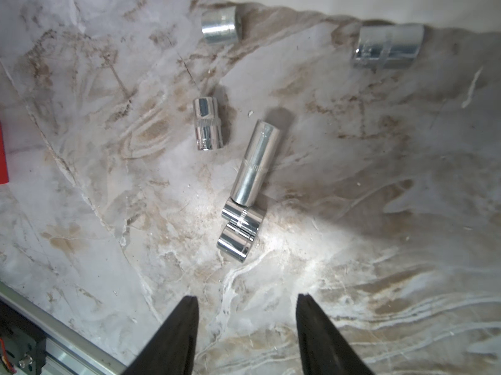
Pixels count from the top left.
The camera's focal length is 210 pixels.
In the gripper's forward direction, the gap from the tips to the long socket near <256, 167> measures 2.2 inches.
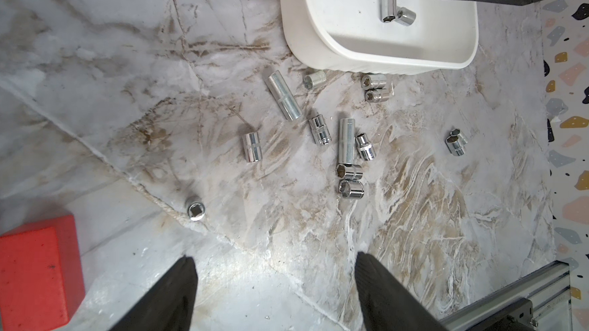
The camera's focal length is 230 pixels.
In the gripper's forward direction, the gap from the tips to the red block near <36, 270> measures 0.9 inches.
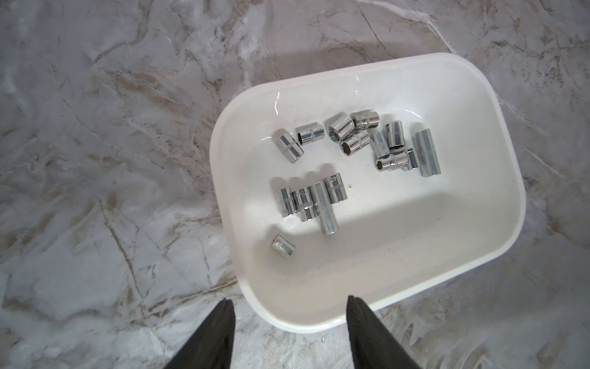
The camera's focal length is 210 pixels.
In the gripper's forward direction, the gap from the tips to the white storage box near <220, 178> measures 2.5 inches.
